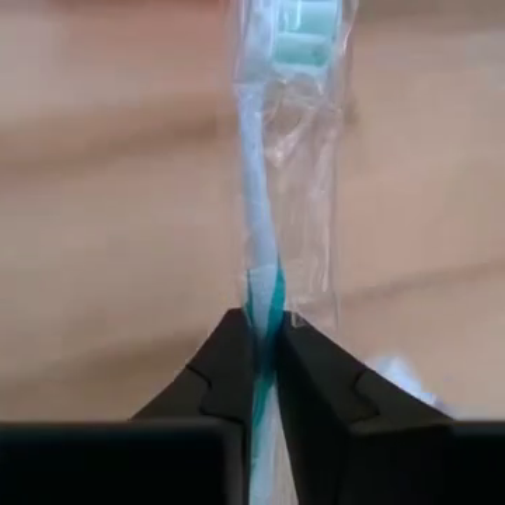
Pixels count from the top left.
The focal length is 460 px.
| gripper approach offset of the white-and-teal toothbrush seen at (256, 177) (inches) | 3.3 |
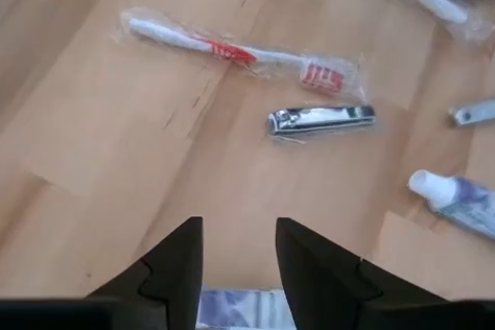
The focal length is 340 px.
| gripper approach offset of the white tube seen at (238, 311) (inches) | 2.1 |
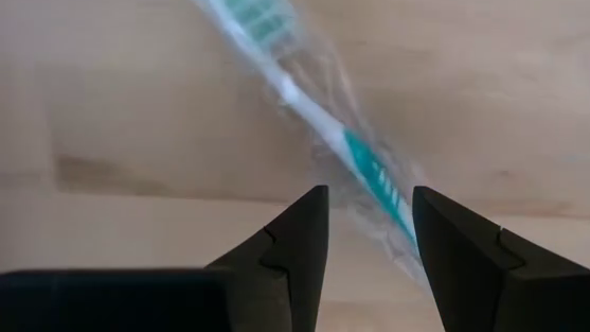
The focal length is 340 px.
| gripper approach offset of the wrapped toothbrush seen at (278, 76) (inches) | 0.6 |
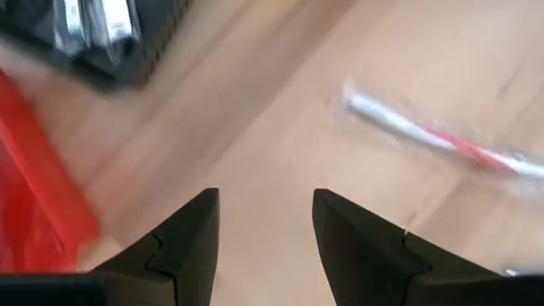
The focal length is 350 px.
| gripper approach offset of the toothbrush seen at (451, 148) (inches) | 3.4 |
